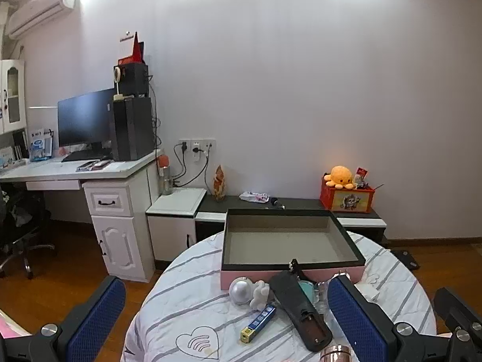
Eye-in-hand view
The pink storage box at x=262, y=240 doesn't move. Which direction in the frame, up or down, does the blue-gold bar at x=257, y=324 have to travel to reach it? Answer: Up
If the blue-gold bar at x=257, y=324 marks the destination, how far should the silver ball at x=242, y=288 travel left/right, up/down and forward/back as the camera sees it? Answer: Right: 2.1 cm, down: 4.3 cm, back: 5.1 cm
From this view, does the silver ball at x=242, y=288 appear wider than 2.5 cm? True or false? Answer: True
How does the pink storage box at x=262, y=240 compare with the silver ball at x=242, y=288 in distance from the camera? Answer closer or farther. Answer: Farther
